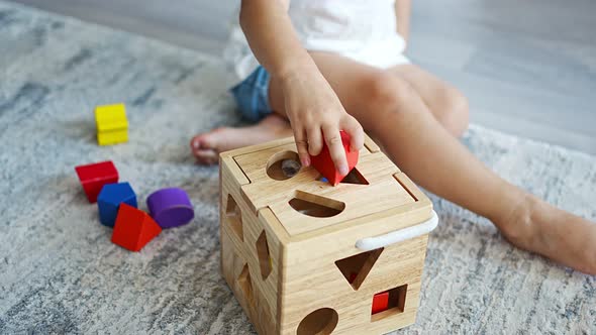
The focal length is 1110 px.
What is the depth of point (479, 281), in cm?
111.0
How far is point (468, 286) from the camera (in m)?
1.101
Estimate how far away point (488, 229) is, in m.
1.177
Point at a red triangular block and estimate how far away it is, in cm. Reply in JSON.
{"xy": [328, 163], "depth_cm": 98.2}
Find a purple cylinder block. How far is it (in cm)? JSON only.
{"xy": [170, 207], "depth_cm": 113.6}
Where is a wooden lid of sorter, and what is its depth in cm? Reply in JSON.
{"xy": [326, 199], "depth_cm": 97.3}
